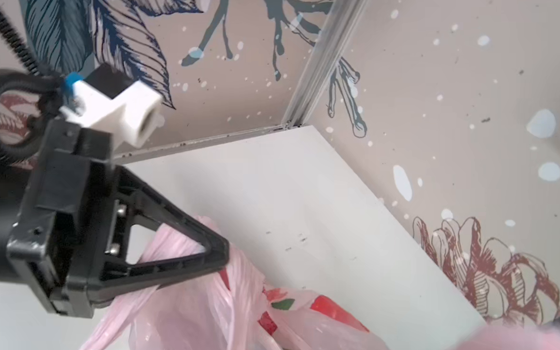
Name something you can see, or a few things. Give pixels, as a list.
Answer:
- bag (190,340)

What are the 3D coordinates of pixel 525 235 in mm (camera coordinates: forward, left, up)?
(553, -352, -89)

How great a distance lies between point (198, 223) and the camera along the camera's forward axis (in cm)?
18.0

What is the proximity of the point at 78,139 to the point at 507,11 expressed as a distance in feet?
1.93

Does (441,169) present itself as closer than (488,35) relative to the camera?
No

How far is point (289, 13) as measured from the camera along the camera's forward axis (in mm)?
617

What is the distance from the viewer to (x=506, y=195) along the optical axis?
1.848ft

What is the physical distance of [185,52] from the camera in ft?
1.75

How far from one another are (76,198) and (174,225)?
6.3 cm

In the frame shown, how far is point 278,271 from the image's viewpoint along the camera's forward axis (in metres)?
0.49

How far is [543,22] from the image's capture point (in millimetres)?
510

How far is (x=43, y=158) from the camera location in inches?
4.67

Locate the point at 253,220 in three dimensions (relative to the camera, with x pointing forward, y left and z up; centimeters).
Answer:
(53.4, 4.7, -7.3)

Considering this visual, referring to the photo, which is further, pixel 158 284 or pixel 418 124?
pixel 418 124

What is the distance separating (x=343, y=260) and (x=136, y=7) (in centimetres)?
47.8

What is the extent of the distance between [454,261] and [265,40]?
0.50 metres

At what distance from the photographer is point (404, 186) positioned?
0.67 m

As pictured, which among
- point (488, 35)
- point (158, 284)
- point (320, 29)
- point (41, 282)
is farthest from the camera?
point (320, 29)
